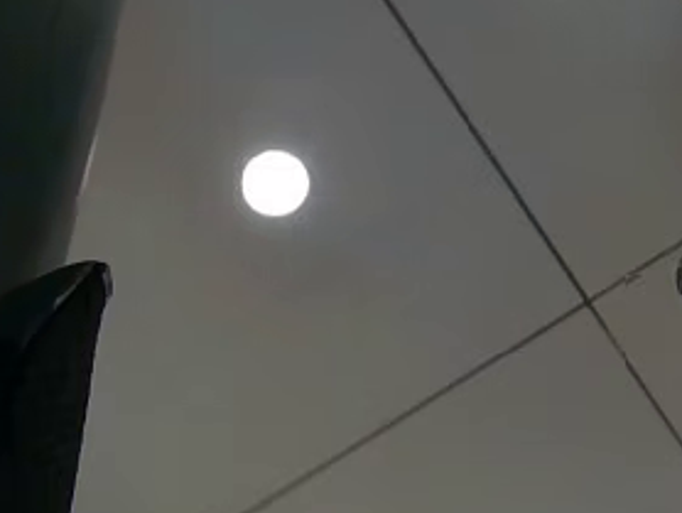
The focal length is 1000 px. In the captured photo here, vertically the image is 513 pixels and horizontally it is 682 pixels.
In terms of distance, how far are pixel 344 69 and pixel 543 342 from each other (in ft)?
0.836

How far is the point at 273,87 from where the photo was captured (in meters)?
0.625

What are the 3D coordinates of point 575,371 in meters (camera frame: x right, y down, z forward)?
(0.172, 0.083, 0.748)

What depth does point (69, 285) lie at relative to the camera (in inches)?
3.84

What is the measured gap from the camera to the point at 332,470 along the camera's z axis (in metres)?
0.767

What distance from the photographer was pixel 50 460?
0.286 ft

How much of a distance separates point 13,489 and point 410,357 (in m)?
0.666

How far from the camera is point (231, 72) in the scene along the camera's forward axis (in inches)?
24.25

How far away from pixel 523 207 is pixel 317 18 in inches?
7.86

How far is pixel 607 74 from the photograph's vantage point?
2.156 ft

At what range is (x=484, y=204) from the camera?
2.256ft

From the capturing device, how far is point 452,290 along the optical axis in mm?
715

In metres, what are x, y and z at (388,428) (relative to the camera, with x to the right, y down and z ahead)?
(0.035, 0.126, 0.758)

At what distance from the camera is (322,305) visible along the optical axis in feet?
2.342

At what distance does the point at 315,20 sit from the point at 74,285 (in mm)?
532

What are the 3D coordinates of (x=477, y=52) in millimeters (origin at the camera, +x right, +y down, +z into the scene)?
(88, -132, 637)
